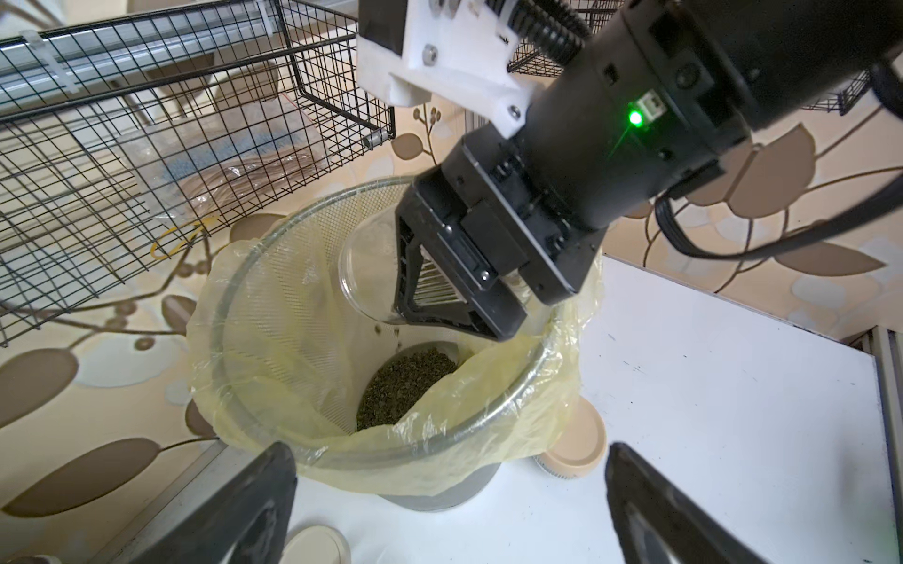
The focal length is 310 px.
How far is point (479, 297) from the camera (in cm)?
13.5
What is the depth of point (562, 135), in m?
0.124
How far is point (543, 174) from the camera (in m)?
0.133
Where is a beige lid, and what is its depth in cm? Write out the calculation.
Location: (572, 459)
Endpoints: (556, 475), (600, 415)
Size in pixels = sqrt((600 - 556)**2 + (475 - 415)**2) = 74 px
True size ~ 7.9 cm
Distance from the camera = focal length * true size / size in pixels = 310 * 7.9 / 74 = 33.1 cm
